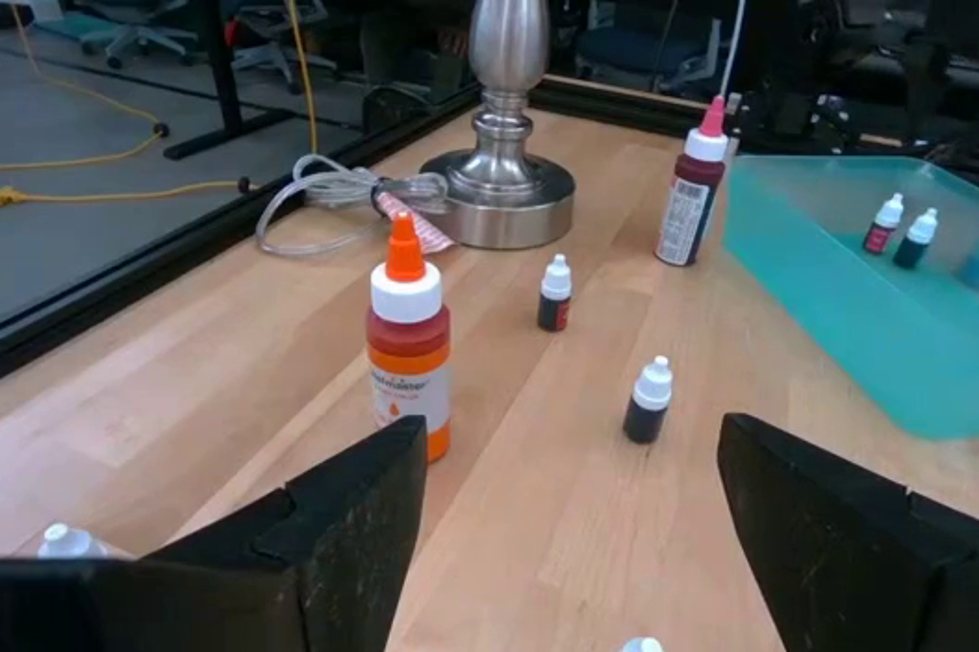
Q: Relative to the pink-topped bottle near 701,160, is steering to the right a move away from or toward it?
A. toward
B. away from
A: A. toward
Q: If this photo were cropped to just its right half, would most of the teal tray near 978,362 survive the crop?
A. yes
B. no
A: A. yes
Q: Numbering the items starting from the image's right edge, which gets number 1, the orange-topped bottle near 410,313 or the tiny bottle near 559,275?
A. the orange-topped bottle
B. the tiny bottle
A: B. the tiny bottle
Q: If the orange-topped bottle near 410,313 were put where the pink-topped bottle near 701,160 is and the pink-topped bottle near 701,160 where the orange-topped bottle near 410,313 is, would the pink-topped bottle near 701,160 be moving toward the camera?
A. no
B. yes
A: B. yes
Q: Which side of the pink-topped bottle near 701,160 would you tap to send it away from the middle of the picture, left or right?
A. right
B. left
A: B. left
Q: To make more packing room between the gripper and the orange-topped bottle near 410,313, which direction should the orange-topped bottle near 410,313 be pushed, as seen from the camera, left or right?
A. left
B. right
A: A. left
